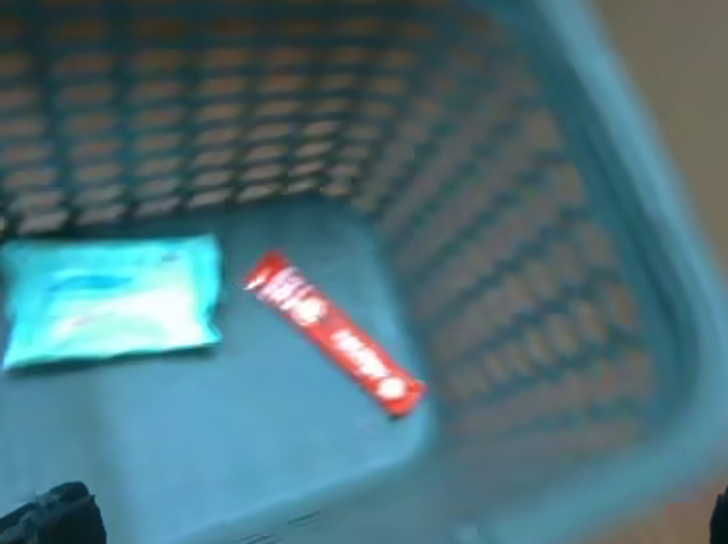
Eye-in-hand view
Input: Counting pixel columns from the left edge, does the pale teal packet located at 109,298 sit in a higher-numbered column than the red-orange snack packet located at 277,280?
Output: No
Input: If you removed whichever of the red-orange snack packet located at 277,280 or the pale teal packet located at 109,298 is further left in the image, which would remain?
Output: The red-orange snack packet
